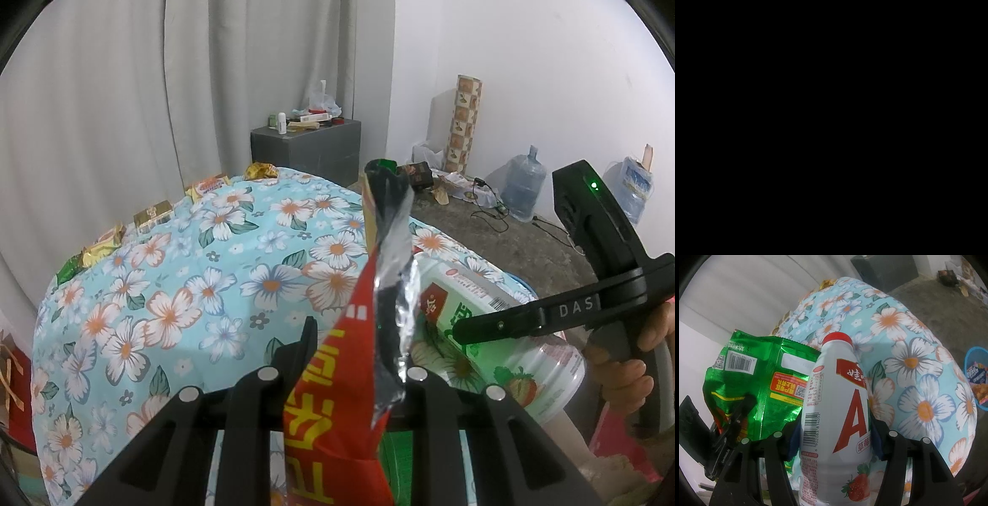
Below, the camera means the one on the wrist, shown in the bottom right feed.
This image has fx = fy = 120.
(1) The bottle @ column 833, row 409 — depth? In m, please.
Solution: Maybe 0.084 m.
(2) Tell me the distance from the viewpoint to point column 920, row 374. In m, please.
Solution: 0.093 m or so.
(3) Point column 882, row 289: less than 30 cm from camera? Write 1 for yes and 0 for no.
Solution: 0
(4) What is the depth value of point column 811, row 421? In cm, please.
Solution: It's about 8.5 cm away.
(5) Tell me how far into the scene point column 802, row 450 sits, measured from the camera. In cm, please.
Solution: 8.1 cm from the camera.
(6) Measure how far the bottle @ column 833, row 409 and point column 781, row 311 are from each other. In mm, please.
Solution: 1158 mm
